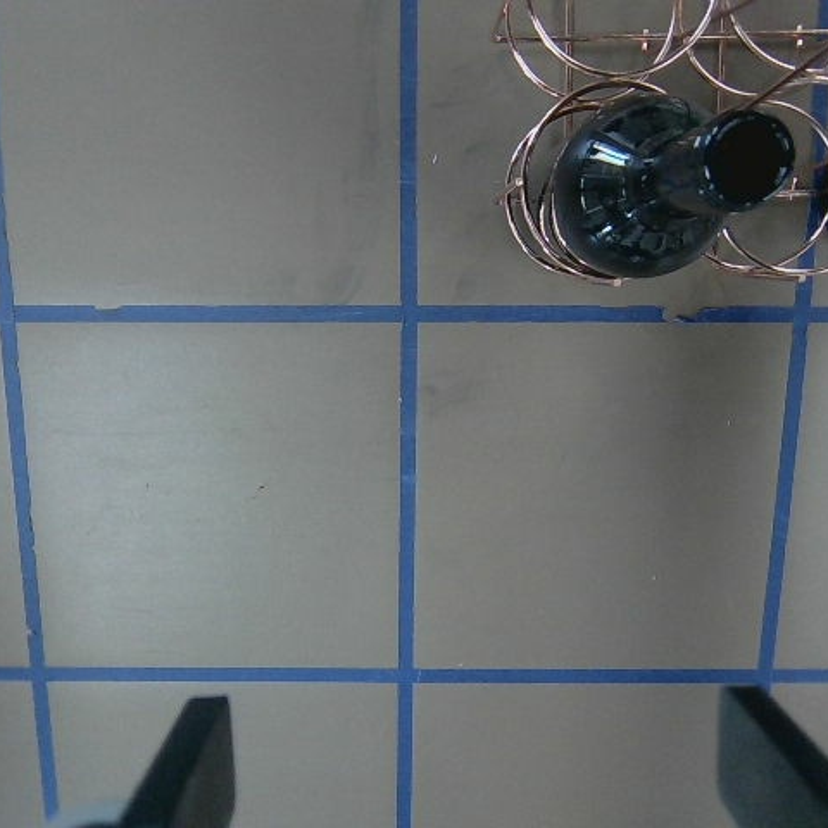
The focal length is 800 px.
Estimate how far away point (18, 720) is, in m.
0.537
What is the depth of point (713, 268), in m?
0.477
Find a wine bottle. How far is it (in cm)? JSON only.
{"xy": [651, 180], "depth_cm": 27.3}
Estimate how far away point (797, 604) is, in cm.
51.8
